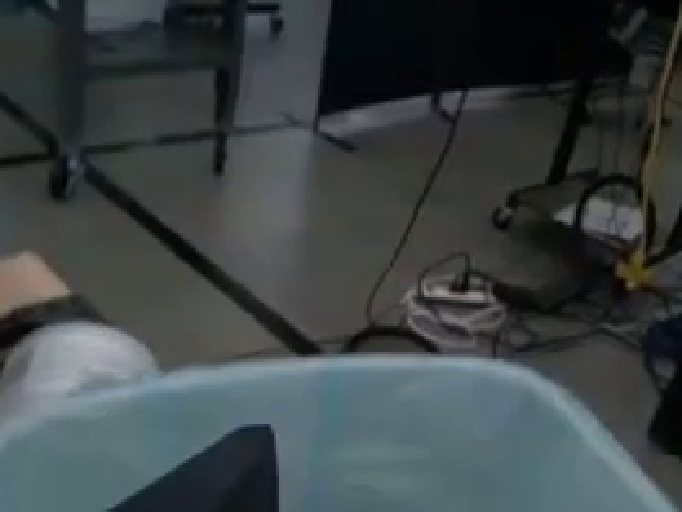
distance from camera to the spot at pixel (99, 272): 87 inches
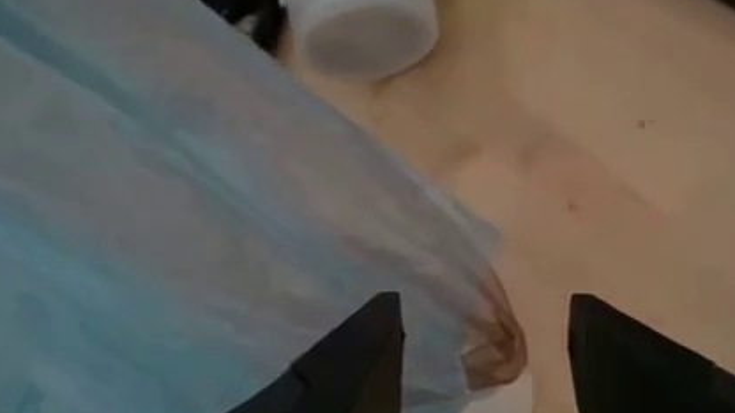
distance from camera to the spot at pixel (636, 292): 14 inches
